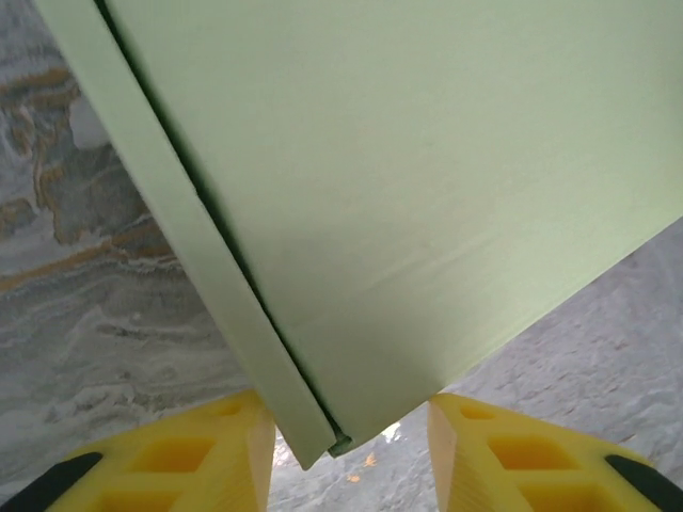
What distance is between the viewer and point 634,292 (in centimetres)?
21.9

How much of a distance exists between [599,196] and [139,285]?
118 millimetres

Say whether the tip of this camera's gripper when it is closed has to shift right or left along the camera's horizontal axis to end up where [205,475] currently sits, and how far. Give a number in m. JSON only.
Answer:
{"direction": "left", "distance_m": 0.021}

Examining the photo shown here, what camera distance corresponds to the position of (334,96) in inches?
3.32

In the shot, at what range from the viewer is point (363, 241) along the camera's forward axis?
85 mm

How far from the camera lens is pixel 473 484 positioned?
62 mm

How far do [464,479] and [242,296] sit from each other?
4.8cm

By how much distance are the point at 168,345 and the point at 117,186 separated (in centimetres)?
4.3

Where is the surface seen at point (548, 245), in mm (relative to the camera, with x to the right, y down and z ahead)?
(47, -3, 98)

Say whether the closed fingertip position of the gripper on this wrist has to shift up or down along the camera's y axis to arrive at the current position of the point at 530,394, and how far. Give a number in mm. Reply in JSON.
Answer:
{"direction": "down", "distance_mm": 23}

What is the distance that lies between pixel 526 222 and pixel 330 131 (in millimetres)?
50

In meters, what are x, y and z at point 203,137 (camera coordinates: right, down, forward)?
(-0.026, -0.022, 0.077)

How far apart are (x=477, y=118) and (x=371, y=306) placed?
48 millimetres

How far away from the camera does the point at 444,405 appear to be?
0.265 feet

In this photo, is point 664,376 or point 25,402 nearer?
point 25,402

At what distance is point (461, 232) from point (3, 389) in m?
0.108

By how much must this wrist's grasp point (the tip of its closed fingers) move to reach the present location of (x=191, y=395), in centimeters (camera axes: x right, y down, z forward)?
(-4.3, 0.2, 1.9)

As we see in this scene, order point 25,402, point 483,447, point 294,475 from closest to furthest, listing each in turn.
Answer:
1. point 483,447
2. point 25,402
3. point 294,475

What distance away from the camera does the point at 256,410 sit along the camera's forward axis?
0.259ft

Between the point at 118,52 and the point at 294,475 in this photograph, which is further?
the point at 294,475

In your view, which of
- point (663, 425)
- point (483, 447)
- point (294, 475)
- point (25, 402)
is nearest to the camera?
point (483, 447)

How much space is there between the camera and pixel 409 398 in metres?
0.087

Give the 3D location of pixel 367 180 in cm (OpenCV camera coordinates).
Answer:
(0.4, -1.6, 8.6)

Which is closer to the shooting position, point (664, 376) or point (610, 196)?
point (610, 196)

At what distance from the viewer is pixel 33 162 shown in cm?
9.8

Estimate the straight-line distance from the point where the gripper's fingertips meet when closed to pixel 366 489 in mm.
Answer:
60

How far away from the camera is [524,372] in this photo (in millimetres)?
175
